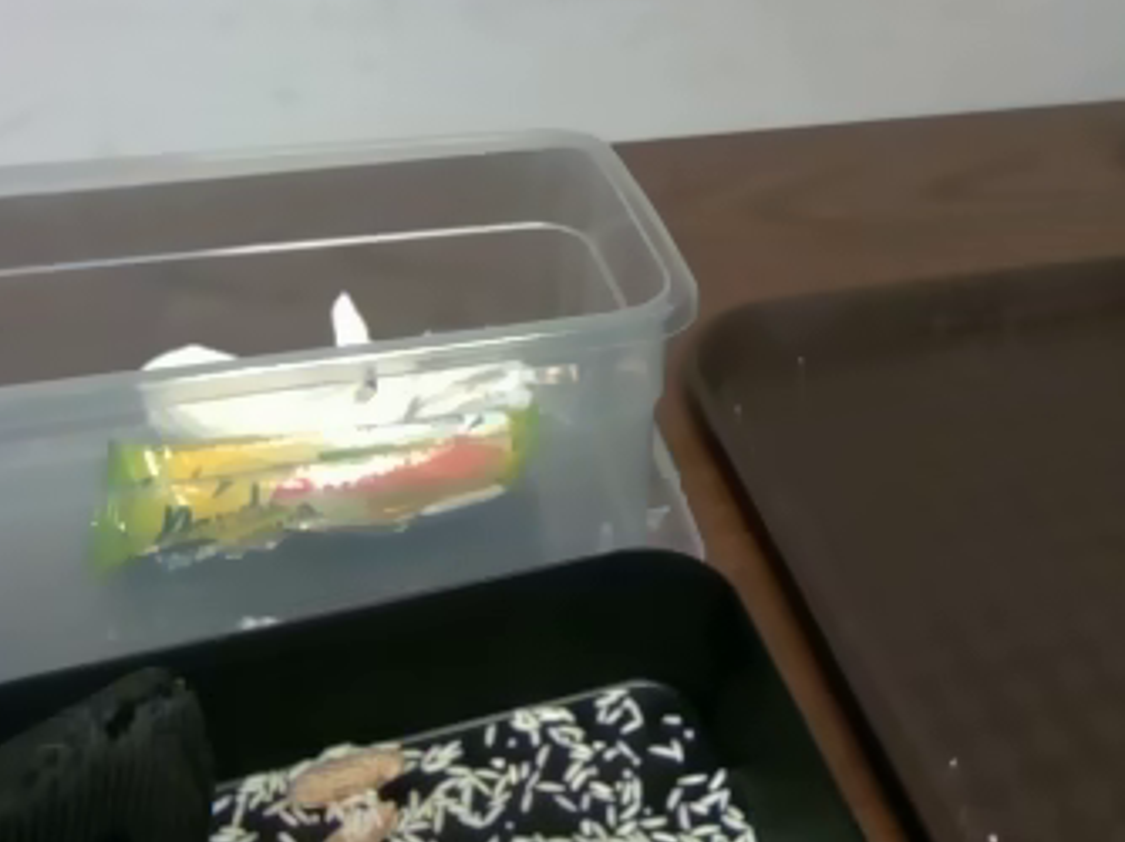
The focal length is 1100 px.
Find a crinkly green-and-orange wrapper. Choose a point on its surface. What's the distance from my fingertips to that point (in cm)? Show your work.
Where the fingertips would meet: pixel (699, 719), depth ≈ 9.5 cm
Crinkly green-and-orange wrapper: pixel (217, 496), depth ≈ 25.9 cm
Forward = object depth − fingertip depth = 25.9 − 9.5 = 16.4 cm
Right of the fingertips ≈ -11.6 cm
Down from the fingertips ≈ 0.5 cm
Total distance = √(forward² + right² + down²) = √(16.4² + (-11.6)² + 0.5²) = 20.1 cm
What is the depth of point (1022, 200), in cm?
58.5
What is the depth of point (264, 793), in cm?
26.3
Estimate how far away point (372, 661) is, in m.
0.268
